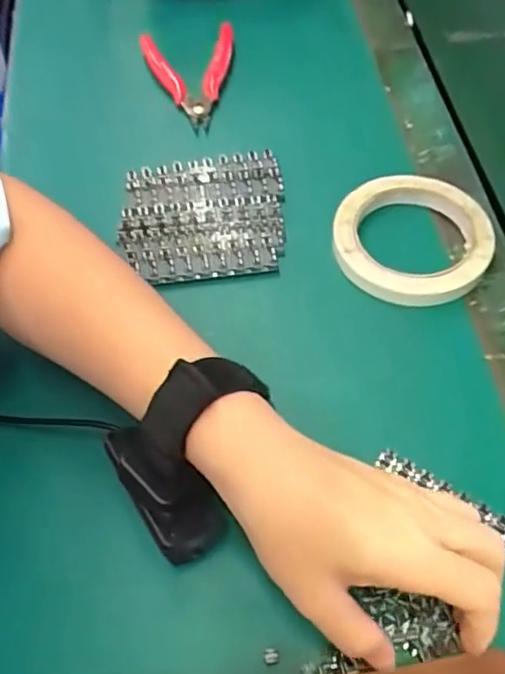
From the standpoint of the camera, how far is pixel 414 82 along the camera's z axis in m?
0.52

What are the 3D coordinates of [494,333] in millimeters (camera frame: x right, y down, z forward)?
(150, -2, 370)

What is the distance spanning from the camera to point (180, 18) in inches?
24.86

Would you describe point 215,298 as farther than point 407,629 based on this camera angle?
Yes

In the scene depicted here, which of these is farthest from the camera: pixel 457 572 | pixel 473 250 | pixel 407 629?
pixel 473 250

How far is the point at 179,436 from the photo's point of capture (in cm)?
25.3

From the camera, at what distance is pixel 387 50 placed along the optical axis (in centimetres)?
53.6

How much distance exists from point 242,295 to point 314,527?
0.711 feet

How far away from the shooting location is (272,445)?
0.24m

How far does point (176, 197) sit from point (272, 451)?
24.4 centimetres

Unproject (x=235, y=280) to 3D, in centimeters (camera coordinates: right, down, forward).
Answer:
(-1.1, -3.6, 40.2)

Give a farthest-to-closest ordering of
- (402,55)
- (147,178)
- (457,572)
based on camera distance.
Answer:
(402,55) > (147,178) > (457,572)

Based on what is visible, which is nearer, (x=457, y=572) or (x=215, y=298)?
(x=457, y=572)

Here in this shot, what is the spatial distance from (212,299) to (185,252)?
3.7 centimetres

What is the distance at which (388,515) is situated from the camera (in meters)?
0.23

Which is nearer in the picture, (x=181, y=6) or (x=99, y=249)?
(x=99, y=249)

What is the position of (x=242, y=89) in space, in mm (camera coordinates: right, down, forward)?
(-9, -240, 623)

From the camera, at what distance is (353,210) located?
1.340 ft

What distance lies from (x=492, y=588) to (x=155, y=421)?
0.509 ft

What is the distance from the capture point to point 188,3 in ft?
1.99

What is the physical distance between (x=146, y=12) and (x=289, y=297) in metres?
0.36

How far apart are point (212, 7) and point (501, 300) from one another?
41.8cm

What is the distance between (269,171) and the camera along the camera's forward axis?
1.445 feet
